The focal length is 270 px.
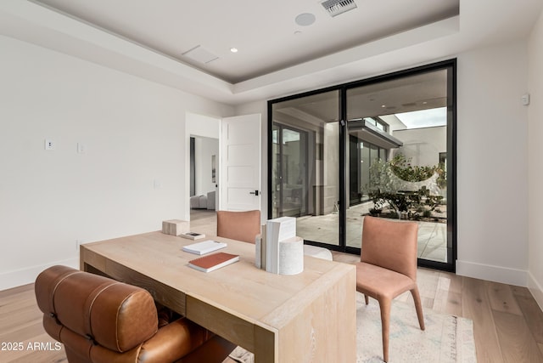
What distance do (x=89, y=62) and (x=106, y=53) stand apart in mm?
453

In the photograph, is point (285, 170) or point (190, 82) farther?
point (285, 170)

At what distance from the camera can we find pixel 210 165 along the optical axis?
9.79m

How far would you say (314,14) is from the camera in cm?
270

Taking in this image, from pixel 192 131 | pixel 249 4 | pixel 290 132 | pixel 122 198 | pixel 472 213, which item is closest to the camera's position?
pixel 249 4

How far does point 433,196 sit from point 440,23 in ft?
6.15

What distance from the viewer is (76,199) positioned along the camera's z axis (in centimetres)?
319

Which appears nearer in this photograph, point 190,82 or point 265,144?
point 190,82

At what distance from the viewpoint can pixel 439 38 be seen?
8.86ft

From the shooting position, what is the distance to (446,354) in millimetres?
1710

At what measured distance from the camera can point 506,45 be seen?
2.81 meters

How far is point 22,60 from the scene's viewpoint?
2.76 metres

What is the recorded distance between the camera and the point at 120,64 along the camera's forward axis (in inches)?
130

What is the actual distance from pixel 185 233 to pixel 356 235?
105 inches

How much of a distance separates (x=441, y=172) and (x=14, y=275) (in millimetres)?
4801

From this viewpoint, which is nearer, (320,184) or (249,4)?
(249,4)

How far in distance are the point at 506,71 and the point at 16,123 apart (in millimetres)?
5102

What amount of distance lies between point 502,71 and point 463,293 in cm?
232

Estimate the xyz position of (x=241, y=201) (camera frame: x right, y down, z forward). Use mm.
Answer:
(-540, 350, 4801)

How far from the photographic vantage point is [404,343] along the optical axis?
5.97 ft

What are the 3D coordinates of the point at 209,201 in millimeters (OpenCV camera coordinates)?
(-1933, 613, 8414)

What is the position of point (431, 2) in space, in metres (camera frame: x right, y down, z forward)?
(1.52, -1.70, 2.55)

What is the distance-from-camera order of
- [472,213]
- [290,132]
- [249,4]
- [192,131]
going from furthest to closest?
[192,131], [290,132], [472,213], [249,4]
